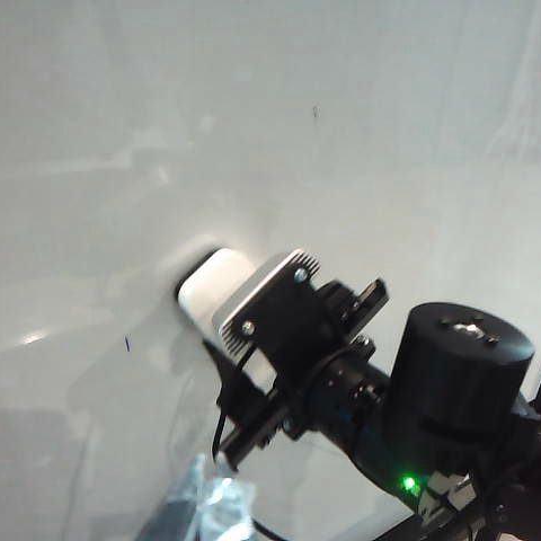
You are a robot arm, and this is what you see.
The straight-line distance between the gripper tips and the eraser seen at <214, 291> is 29 cm.
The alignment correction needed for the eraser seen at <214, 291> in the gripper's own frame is 3 cm to the left and 12 cm down.
